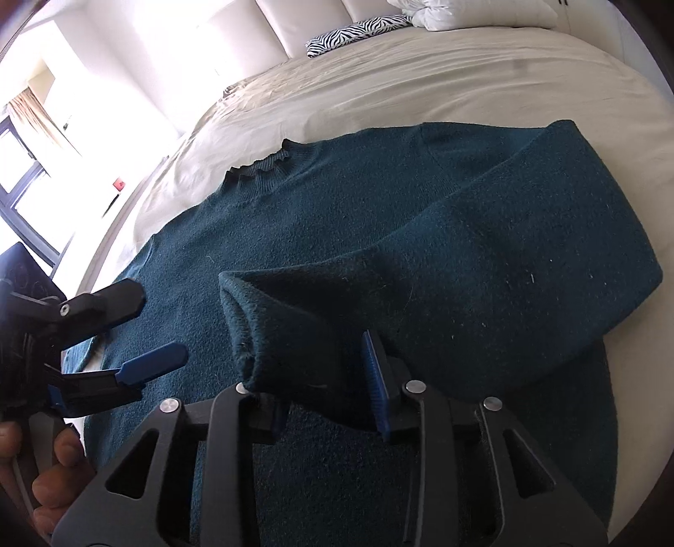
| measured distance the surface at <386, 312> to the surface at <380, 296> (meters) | 0.009 |
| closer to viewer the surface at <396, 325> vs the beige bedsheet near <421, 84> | surface at <396, 325> |
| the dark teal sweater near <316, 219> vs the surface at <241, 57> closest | dark teal sweater near <316, 219> |
